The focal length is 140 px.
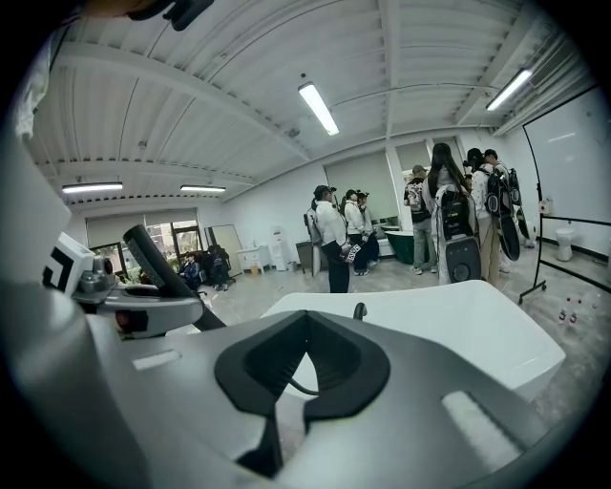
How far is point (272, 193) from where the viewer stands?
3938 mm

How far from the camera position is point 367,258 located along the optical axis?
2.800 metres

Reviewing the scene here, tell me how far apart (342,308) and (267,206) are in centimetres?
377.5

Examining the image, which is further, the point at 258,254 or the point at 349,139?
the point at 258,254

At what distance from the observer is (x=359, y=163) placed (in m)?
3.102

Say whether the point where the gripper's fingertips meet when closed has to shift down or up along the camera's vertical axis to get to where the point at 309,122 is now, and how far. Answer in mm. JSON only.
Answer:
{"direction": "up", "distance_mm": 2096}

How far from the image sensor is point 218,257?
3.414 meters

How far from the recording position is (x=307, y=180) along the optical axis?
3.531 m

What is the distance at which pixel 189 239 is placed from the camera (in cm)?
387.2

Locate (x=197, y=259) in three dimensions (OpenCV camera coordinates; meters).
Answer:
(-2.824, 0.447, 3.118)

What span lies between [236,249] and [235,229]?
714 mm

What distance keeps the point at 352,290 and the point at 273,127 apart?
9.283ft

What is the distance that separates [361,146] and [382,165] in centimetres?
66.3

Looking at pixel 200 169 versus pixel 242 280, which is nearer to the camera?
pixel 200 169

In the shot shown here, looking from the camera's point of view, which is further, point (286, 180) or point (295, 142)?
point (286, 180)

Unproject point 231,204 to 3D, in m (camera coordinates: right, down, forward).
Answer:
(-2.681, -1.280, 4.595)

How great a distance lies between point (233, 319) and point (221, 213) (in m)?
4.058

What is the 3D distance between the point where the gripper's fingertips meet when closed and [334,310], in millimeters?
879

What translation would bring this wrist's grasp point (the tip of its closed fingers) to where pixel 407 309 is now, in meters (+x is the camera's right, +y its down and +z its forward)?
(0.577, 0.343, 0.590)

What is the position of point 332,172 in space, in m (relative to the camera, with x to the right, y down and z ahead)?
(0.598, -1.725, 3.370)

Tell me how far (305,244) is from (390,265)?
6.093ft

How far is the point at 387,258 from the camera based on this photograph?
3.048m

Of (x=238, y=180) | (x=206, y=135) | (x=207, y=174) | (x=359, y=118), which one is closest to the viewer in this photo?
(x=206, y=135)

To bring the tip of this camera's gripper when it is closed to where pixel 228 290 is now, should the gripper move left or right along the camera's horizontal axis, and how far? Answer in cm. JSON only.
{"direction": "left", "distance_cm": 184.1}

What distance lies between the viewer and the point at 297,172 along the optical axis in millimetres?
3585

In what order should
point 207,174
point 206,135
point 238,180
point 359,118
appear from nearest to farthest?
point 206,135 < point 359,118 < point 207,174 < point 238,180

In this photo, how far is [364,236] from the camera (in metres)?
2.399
